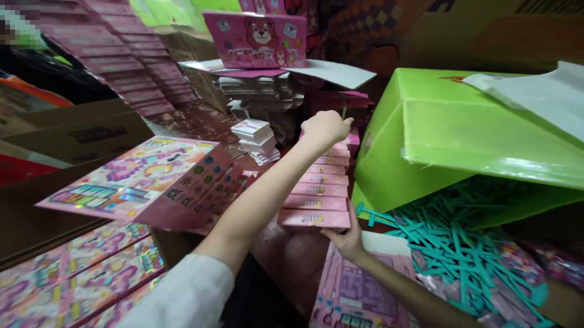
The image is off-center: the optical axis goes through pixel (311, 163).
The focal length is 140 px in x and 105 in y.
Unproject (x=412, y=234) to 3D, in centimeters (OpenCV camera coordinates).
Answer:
(26.5, 24.7, 38.0)

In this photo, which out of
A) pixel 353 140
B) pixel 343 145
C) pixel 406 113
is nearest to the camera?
pixel 406 113

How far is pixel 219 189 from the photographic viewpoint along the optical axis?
294mm

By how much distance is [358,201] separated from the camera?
1.520ft

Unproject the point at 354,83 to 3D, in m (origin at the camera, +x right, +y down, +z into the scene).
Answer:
(0.115, -0.284, 0.389)

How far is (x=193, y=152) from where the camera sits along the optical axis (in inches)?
9.85

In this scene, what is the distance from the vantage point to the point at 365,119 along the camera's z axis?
594 mm

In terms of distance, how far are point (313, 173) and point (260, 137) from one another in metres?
0.281

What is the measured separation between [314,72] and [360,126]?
308 mm

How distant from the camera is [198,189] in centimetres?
25.3

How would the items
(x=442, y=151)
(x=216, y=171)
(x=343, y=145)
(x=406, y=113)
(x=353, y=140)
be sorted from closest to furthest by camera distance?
(x=442, y=151) → (x=406, y=113) → (x=216, y=171) → (x=343, y=145) → (x=353, y=140)

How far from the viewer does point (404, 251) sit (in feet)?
1.169

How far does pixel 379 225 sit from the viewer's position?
1.347 feet

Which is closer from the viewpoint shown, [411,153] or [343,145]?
[411,153]

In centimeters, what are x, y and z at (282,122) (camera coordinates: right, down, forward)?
(-11.2, -20.4, 55.0)

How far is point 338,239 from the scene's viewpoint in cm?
28.6

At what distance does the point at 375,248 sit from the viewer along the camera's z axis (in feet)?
1.187

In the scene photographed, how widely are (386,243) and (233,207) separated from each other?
1.290 feet

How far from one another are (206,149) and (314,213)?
9.78 inches

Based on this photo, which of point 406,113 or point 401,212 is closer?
point 406,113

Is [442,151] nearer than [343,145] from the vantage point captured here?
Yes

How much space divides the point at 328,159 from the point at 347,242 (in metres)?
0.239

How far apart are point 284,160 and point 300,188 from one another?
13.5cm
